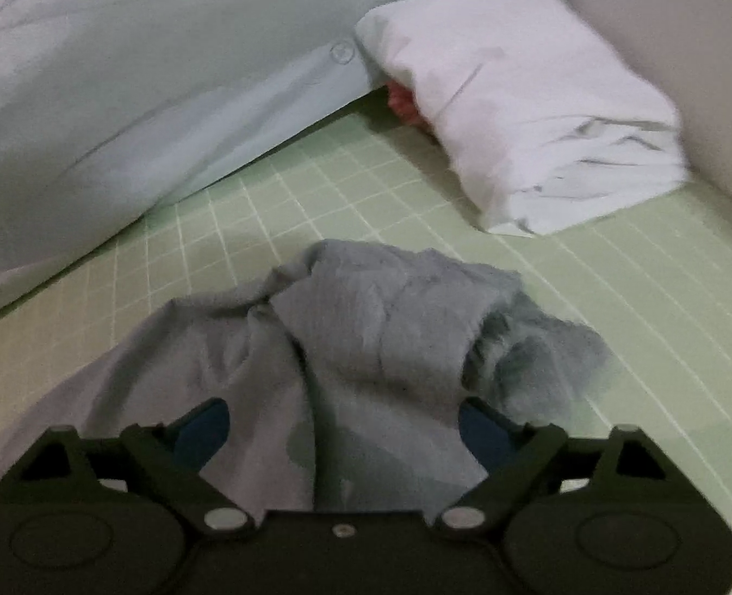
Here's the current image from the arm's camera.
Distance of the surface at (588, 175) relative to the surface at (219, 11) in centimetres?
It comes to 34.3 cm.
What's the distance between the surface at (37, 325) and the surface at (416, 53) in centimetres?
They're about 44.7 cm apart.
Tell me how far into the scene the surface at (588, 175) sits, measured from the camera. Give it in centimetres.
27.6 cm from the camera.
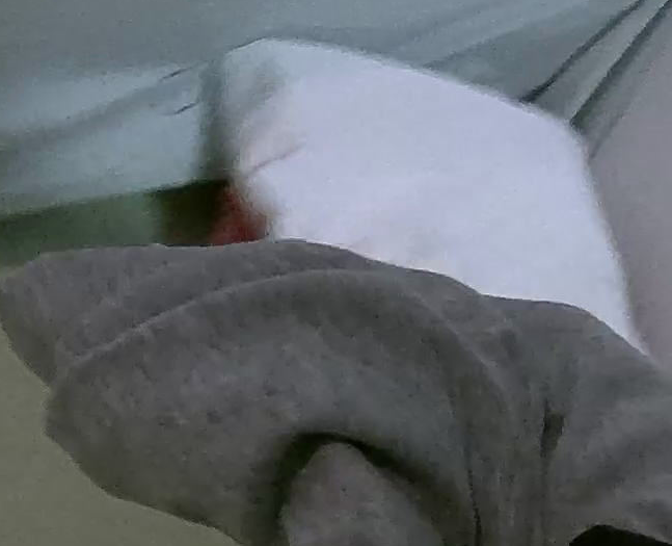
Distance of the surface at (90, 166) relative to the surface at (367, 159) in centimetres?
It comes to 16.8 cm.
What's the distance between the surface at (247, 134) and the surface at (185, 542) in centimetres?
They're about 22.9 cm apart.
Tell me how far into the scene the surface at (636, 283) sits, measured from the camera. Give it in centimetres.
53.0 cm from the camera.
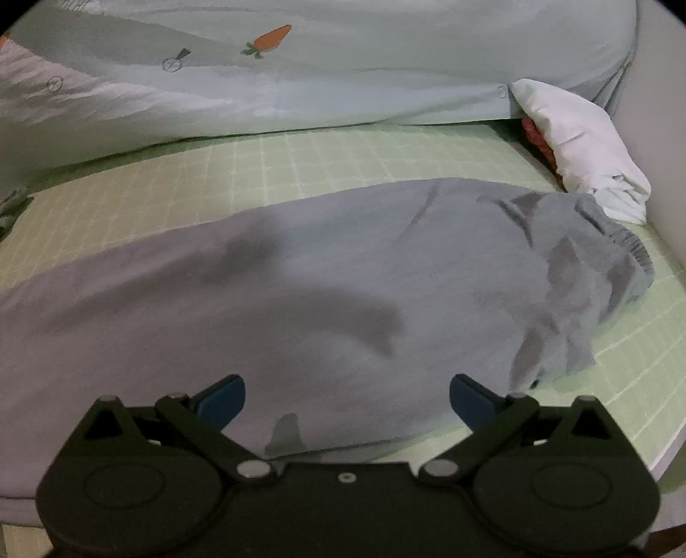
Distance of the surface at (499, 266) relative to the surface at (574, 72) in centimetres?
It comes to 56.5 cm.
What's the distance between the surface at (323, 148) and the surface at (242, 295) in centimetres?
They're about 27.1 cm apart.
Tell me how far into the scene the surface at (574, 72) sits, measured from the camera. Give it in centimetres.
41.7 cm from the camera.
